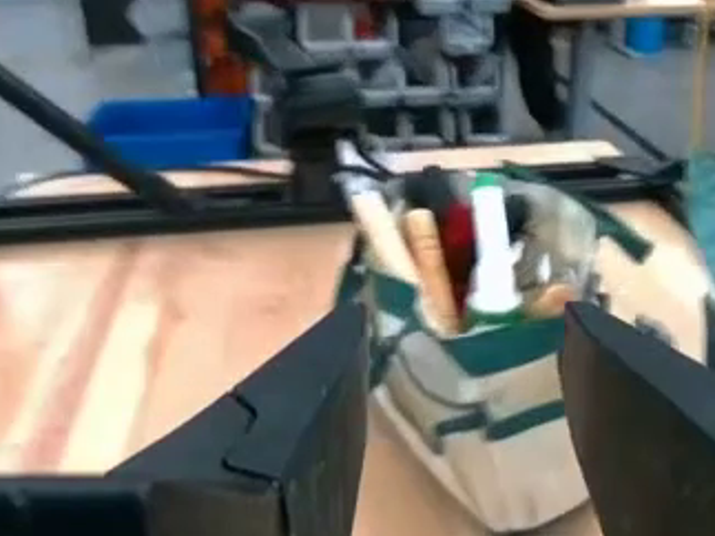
the wooden handle @ column 423, row 240 distance from lens (cm)	41.4
